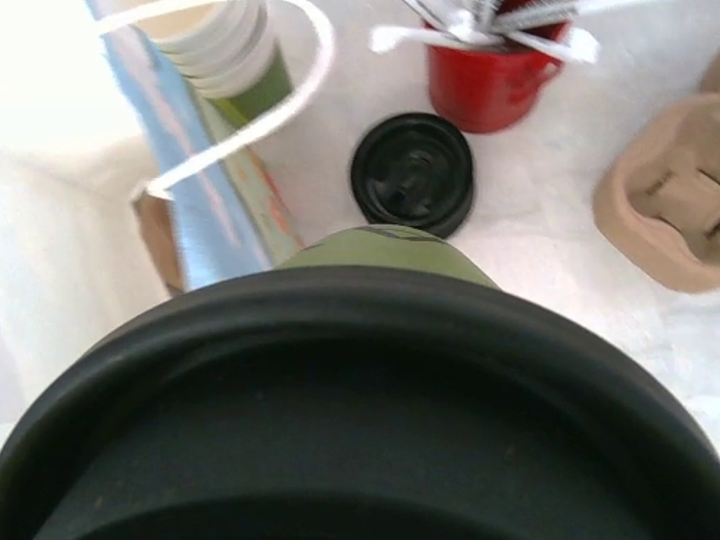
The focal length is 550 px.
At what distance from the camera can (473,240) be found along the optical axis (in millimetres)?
443

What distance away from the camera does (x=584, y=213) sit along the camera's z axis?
43.5cm

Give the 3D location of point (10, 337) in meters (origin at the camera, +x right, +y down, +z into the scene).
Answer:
(-0.175, 0.034, 0.265)

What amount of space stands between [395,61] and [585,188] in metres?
0.192

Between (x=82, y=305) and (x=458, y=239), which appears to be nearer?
(x=82, y=305)

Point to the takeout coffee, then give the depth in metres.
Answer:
(375,441), 0.049 metres

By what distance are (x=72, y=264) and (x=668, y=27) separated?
480 mm

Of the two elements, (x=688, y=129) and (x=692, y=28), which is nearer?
(x=688, y=129)

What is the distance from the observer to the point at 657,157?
0.355m

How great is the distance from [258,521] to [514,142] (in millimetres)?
446

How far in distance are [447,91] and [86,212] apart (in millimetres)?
274

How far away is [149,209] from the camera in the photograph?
1.392 feet

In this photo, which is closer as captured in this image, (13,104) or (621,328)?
(13,104)

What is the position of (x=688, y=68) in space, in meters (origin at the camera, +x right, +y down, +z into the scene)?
(0.257, -0.158, 0.442)

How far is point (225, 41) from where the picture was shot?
340 millimetres

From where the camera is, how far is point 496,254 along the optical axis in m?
0.439

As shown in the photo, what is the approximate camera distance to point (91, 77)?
29.9cm

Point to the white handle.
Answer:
(324, 46)

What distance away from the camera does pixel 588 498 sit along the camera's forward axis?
0.052m
